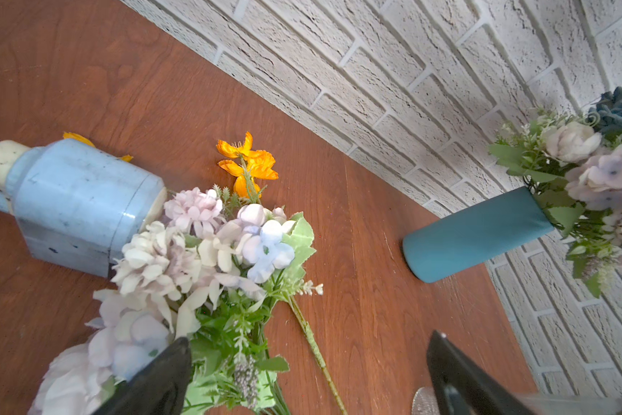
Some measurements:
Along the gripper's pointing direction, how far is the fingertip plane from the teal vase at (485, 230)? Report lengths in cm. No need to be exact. 26 cm
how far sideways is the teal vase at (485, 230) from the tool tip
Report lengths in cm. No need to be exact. right by 28 cm
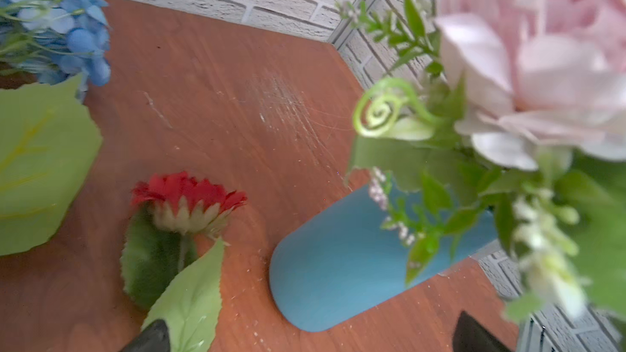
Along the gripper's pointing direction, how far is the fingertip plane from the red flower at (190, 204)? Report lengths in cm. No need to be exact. 14 cm
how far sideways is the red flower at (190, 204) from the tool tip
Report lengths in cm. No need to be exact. left by 10 cm
